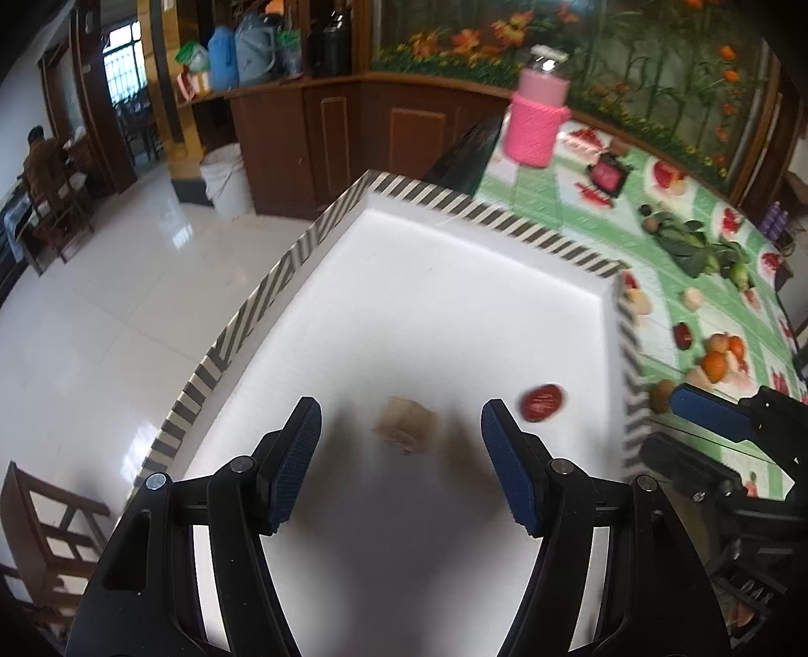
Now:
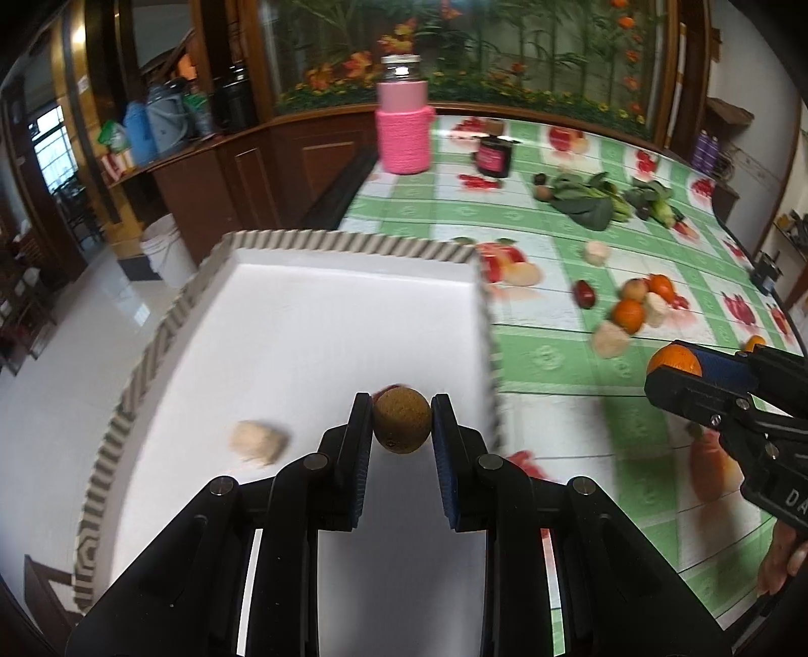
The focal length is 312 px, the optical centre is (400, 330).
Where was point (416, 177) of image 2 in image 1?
[538, 172]
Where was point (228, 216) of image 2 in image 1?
[299, 158]
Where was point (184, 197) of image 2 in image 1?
[257, 130]
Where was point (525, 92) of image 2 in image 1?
[622, 113]
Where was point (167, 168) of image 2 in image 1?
[246, 98]
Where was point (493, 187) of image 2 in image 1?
[606, 204]
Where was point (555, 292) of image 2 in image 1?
[661, 327]
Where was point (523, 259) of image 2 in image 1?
[637, 286]
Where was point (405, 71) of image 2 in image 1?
[550, 67]
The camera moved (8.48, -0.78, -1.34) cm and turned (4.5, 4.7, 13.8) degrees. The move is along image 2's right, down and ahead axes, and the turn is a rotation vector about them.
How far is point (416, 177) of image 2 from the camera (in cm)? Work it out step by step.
Same point in image 1: (538, 172)
Lens distortion: too large to triangulate
Depth ≈ 42.4 cm
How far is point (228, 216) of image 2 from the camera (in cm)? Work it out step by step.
Same point in image 1: (299, 158)
Lens distortion: too large to triangulate
Depth ≈ 120.9 cm
